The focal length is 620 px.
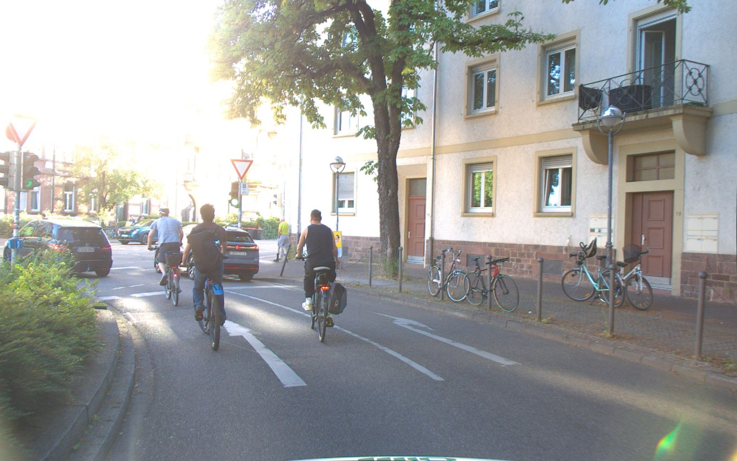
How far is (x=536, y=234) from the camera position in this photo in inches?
705

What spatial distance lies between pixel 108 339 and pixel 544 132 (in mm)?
13925

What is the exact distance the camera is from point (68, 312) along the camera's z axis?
6331 millimetres

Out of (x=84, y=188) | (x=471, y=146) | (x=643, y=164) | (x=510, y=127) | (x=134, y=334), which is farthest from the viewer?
(x=84, y=188)

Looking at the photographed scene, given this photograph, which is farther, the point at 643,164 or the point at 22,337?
the point at 643,164

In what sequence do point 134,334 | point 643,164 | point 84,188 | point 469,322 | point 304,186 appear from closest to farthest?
1. point 134,334
2. point 469,322
3. point 643,164
4. point 304,186
5. point 84,188

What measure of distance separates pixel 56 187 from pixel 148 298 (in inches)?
1543

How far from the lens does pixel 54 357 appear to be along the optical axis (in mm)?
4341

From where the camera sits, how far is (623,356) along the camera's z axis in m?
8.17

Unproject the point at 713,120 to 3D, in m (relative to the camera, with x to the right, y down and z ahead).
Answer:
(7.30, -2.19, 13.35)

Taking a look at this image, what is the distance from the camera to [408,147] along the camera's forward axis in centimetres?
2243

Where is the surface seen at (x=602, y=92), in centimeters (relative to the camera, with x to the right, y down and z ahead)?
(580, -327, 1579)

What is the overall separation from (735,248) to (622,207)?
119 inches

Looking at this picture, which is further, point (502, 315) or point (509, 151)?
point (509, 151)

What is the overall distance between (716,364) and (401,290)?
832 centimetres

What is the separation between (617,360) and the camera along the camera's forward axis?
785 cm

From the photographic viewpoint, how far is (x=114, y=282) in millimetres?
16283

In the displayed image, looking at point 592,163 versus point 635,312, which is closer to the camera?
point 635,312

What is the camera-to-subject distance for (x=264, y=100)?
66.8 ft

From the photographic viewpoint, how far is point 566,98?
669 inches

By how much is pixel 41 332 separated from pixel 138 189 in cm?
4476

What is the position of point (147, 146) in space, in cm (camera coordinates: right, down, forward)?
(-1802, -608, 4921)

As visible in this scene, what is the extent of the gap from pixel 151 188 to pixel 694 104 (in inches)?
1691
